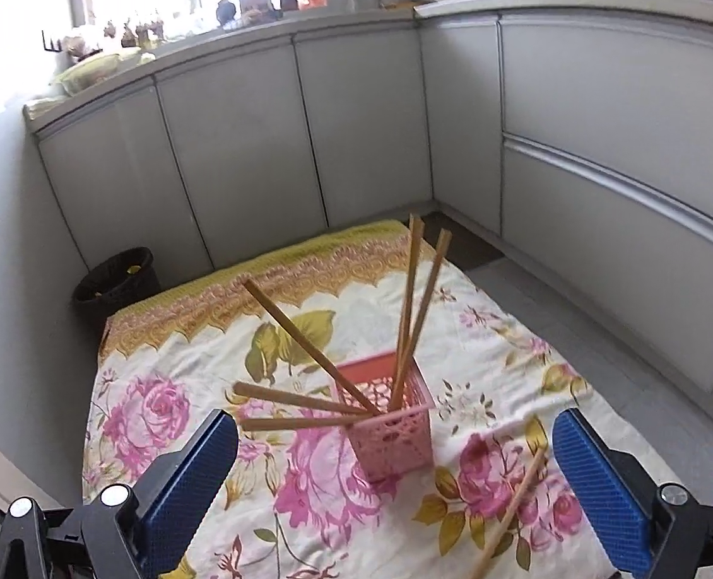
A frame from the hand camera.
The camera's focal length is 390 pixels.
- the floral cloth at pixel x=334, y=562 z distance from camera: 280 mm
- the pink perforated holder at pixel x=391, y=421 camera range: 290 mm
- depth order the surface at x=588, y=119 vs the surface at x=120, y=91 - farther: The surface at x=120, y=91
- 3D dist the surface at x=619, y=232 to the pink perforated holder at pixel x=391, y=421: 666 mm
